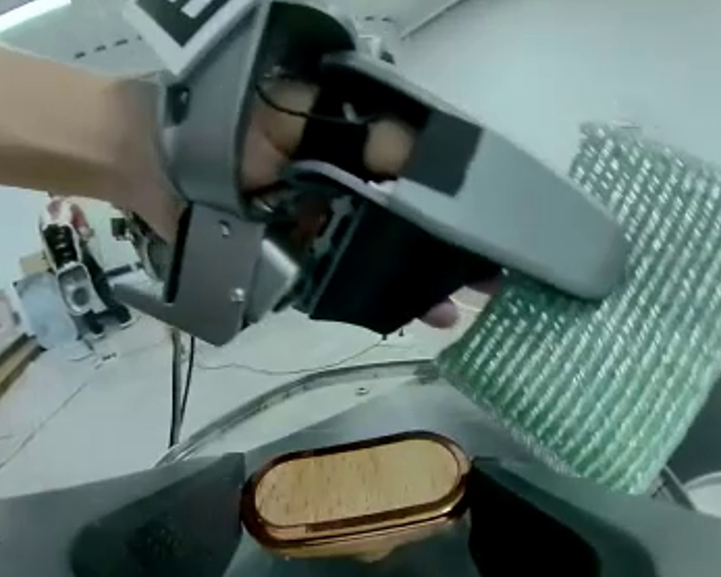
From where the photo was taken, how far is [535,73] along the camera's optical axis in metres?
2.34

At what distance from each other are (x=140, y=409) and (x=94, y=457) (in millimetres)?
373

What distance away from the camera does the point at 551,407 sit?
0.11 metres

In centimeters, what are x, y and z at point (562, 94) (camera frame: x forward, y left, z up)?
(219.7, -172.1, 168.0)

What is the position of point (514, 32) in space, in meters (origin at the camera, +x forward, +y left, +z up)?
(2.331, -1.442, 2.426)

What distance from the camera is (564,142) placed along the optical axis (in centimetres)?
234.5

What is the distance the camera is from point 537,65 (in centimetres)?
228.9

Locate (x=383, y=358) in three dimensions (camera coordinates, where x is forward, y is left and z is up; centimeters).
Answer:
(164.6, -12.3, -37.4)

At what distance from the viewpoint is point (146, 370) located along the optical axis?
1.85 metres

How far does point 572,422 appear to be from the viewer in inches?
4.18

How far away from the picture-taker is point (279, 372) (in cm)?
167.9

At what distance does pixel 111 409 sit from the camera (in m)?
1.47

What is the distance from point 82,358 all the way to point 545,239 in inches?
127.16

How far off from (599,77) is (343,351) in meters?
2.83

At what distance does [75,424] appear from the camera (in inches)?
53.35

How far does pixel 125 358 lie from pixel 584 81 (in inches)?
167.69

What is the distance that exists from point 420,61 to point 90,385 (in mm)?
4808

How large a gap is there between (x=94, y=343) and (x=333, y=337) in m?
2.33
